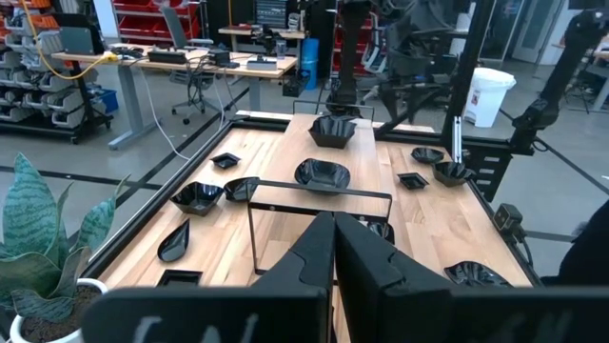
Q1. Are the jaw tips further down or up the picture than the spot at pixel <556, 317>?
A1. up

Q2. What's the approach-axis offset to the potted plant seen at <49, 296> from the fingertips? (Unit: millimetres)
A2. 172 mm

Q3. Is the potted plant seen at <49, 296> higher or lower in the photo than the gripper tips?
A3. lower

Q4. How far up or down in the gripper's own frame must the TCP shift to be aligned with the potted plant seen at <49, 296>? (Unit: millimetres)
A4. down: 185 mm

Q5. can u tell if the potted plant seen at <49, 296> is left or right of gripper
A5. left

